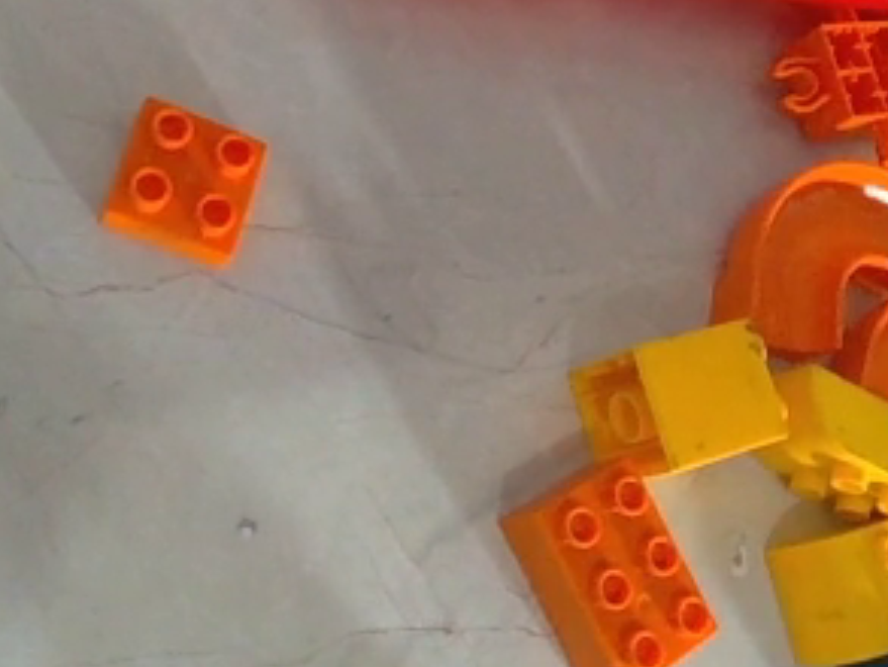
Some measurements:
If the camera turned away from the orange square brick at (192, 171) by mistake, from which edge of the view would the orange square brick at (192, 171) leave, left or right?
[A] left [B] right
A
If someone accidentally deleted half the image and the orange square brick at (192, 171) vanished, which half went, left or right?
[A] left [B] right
A
